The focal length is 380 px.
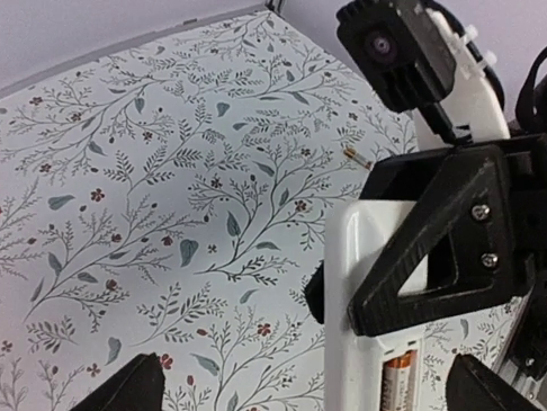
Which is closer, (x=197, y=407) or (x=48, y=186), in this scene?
(x=197, y=407)

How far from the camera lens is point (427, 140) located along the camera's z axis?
6.75 inches

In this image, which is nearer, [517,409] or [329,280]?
[517,409]

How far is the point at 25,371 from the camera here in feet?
0.948

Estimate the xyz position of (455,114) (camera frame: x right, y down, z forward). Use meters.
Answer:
(0.081, -0.040, 0.155)

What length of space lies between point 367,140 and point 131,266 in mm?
384

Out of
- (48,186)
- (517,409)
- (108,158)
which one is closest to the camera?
(517,409)

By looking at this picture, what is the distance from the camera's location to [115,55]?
0.542 metres

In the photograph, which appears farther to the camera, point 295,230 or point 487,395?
point 295,230

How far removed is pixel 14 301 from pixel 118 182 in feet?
0.593

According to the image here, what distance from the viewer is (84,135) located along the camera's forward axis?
448 millimetres

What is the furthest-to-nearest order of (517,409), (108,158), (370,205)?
(108,158)
(370,205)
(517,409)

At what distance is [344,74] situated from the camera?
25.71 inches

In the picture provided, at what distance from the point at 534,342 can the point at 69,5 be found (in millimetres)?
806

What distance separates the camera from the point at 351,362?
0.397ft

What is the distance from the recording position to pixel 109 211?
40.3 centimetres

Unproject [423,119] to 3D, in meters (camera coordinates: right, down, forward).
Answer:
(0.069, -0.039, 0.164)

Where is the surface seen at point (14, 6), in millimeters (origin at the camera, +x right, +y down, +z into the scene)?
(-357, -259, 390)

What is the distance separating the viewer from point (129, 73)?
52.9 cm

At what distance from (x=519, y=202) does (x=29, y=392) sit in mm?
398

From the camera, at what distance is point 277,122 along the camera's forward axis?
1.775 feet

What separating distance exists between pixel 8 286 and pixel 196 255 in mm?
208

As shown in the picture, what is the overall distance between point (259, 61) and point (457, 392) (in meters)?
0.607
